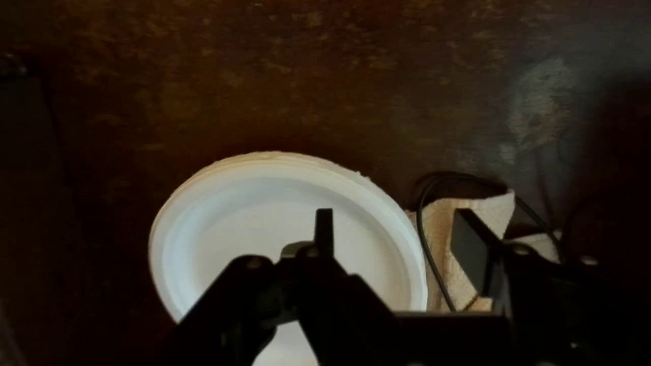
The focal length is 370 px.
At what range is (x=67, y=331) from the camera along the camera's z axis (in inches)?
13.74

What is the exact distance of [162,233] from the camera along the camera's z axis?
1.045 feet

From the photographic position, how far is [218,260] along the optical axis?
355 mm

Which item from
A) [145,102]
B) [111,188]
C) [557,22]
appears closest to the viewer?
[557,22]

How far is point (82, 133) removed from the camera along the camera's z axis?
0.34 metres

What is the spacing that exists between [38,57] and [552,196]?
46.1 centimetres

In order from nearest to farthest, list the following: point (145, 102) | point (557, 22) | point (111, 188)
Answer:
point (557, 22)
point (145, 102)
point (111, 188)

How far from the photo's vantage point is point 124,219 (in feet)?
1.22

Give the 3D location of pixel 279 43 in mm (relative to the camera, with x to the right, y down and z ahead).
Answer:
(-37, -112, 296)

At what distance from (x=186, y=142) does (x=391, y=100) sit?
0.18 meters

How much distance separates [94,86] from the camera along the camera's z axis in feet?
1.04

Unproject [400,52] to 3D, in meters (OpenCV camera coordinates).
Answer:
(0.058, -0.105, 0.296)

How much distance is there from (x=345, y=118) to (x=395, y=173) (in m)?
0.07

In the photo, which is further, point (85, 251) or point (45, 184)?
point (85, 251)

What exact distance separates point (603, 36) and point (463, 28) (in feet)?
0.35

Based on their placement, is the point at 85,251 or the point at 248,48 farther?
the point at 85,251

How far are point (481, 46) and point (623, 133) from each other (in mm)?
148

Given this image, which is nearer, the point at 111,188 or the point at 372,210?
the point at 372,210

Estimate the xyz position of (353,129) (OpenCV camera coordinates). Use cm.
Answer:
(2.3, -4.8, 32.4)

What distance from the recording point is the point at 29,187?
1.029 ft

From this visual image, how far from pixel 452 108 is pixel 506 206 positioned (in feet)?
0.35

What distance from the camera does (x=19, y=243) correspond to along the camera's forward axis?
0.989 feet

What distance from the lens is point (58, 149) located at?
0.34m
